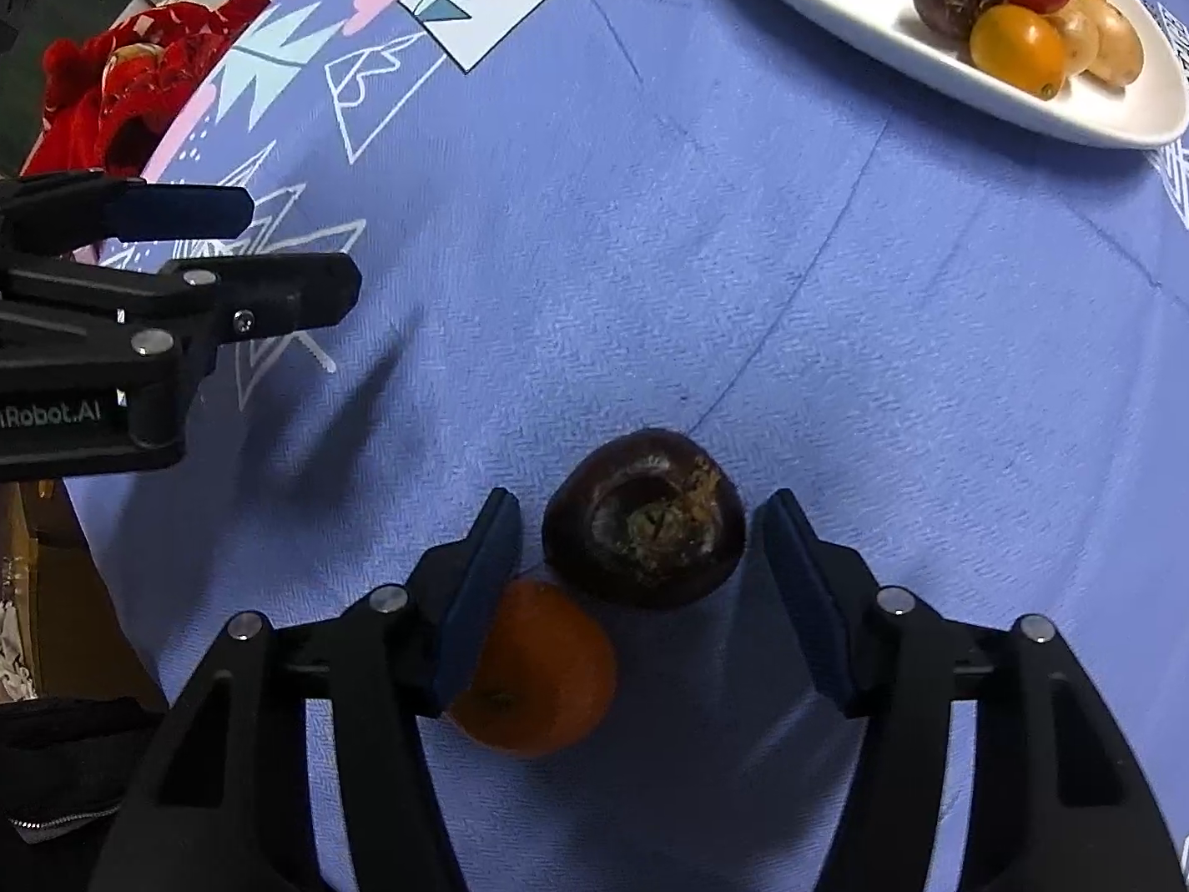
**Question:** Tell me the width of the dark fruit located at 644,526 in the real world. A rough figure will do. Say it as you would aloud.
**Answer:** four centimetres

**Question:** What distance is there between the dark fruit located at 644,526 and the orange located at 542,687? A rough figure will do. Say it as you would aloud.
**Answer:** four centimetres

